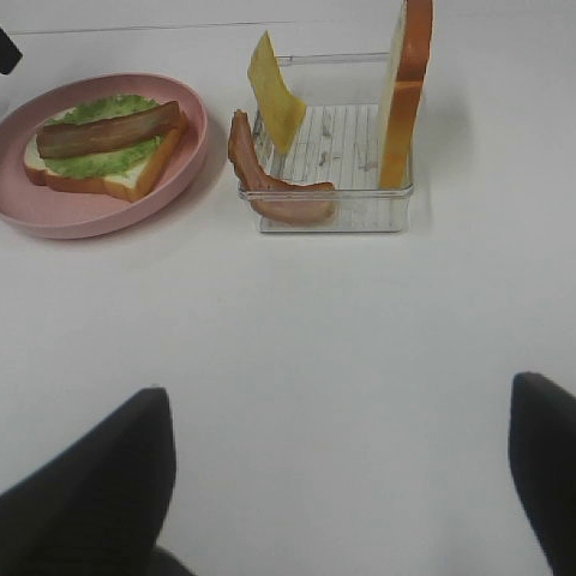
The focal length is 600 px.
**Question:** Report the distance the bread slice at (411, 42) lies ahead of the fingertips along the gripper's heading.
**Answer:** ~33.7 centimeters.

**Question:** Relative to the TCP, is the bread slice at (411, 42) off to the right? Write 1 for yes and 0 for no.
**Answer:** 1

